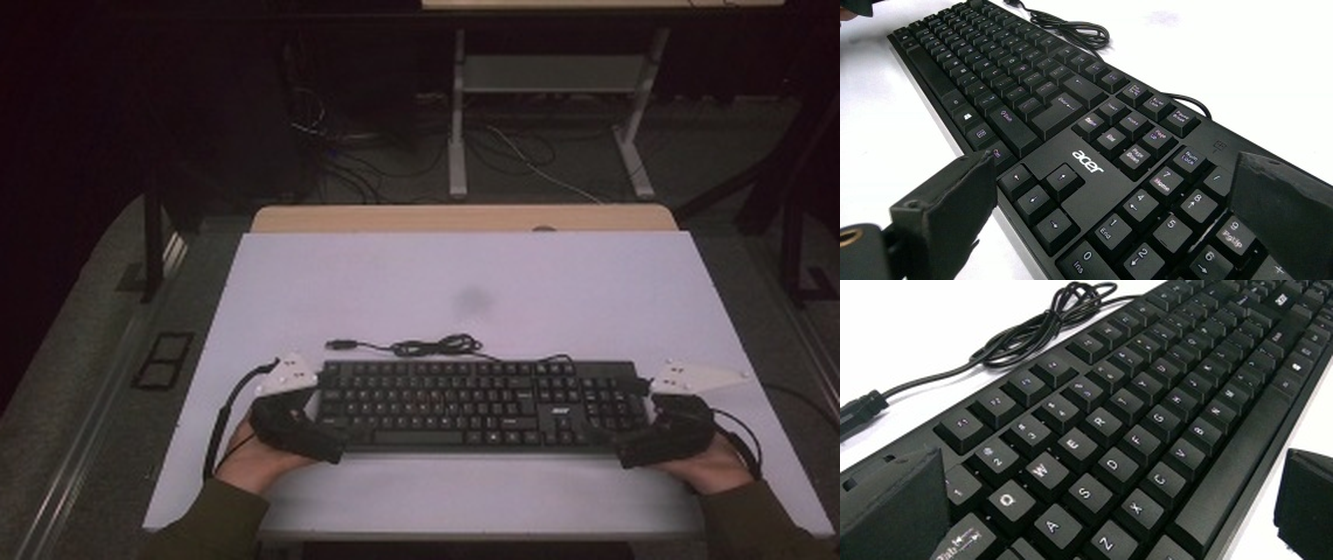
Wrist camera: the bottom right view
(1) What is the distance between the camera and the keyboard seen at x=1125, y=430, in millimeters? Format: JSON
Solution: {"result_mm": 163}
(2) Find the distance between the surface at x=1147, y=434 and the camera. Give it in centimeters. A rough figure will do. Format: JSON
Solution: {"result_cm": 16}
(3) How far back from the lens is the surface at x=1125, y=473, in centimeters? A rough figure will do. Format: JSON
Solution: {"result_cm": 14}
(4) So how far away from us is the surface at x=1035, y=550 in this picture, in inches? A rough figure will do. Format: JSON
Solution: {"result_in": 5}
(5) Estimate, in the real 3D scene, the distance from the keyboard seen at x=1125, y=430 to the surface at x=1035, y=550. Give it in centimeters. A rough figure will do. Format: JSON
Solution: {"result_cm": 7}
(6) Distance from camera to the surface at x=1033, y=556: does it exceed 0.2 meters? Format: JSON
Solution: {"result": false}
